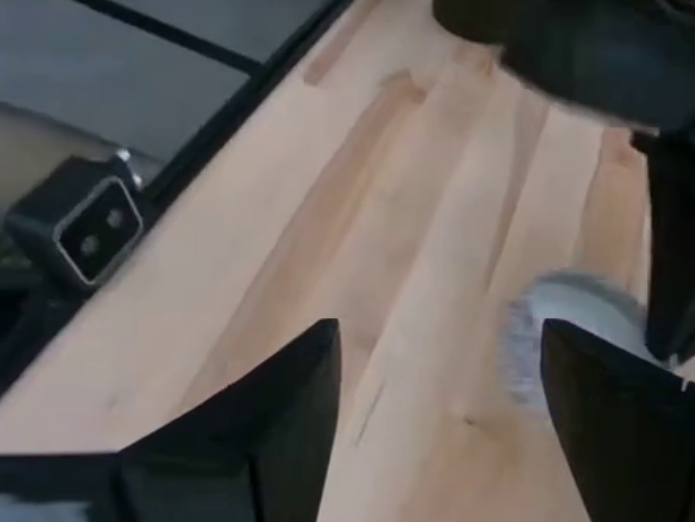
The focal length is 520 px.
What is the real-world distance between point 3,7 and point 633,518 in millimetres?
2098

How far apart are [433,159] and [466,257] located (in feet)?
0.260

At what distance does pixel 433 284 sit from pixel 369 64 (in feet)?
0.638

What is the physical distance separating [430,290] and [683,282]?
0.148 metres

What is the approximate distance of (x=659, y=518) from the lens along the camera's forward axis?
2.52 inches

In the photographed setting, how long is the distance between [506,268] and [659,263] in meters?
0.139

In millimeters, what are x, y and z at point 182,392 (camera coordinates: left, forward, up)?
(77, 254, -62)

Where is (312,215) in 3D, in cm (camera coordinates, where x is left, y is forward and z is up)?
(2.0, 31.6, 2.7)

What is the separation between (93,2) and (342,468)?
1929mm

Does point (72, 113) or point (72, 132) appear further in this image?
point (72, 113)

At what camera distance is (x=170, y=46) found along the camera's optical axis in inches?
65.10

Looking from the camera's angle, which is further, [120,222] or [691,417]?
[120,222]

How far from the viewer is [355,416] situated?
253 millimetres

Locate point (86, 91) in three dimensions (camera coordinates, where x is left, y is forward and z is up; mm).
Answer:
(718, 1517, 470)

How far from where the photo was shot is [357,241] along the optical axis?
309 millimetres

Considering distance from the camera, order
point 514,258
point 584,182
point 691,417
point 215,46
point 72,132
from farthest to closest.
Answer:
point 215,46, point 72,132, point 584,182, point 514,258, point 691,417

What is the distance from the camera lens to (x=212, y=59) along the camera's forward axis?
64.65 inches

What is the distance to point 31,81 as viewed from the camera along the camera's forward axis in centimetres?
152.4

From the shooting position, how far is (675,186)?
0.159 meters

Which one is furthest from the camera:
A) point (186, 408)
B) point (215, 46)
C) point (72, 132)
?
point (215, 46)

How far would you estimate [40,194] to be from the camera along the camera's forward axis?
240 mm

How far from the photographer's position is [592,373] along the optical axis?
8.0cm

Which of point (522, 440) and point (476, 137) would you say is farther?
point (476, 137)
